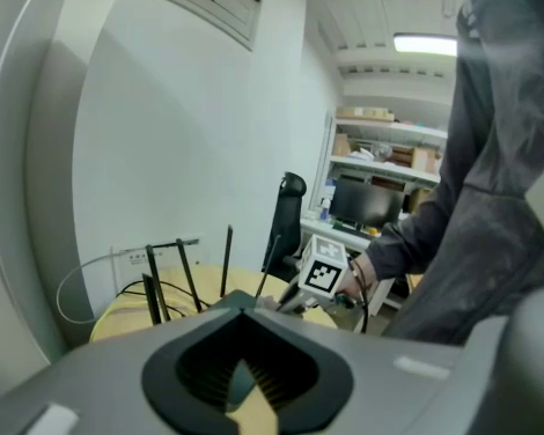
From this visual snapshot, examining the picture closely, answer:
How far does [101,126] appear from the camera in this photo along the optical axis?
27.7 cm

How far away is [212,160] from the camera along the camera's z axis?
1.878 feet

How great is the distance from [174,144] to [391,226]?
0.583 meters

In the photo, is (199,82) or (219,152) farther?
(219,152)

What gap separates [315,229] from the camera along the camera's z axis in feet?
4.720

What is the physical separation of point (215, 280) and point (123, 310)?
0.292 metres

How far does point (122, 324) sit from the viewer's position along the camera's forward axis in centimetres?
24.5

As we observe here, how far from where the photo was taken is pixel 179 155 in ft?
1.552

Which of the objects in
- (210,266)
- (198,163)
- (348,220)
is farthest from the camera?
(348,220)

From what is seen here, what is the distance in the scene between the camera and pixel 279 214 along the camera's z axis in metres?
1.167

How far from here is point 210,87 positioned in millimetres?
482

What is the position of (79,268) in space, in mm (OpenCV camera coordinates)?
(-519, 136, 288)

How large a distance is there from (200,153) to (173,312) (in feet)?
1.598

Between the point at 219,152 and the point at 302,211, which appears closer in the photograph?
the point at 219,152

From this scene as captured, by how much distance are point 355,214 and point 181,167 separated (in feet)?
4.881

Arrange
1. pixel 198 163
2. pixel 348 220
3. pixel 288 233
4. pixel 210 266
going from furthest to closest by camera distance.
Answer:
pixel 348 220 > pixel 288 233 > pixel 210 266 > pixel 198 163

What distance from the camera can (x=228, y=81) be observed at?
0.529 metres

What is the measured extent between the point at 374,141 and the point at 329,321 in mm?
2106

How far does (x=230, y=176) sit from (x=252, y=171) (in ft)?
0.418

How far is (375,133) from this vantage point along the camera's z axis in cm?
167.5

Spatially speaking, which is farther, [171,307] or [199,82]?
[199,82]

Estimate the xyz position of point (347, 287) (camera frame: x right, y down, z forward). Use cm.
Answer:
(14.6, 12.9, 31.1)

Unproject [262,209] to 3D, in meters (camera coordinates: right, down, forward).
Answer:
(-0.048, -0.038, 0.870)
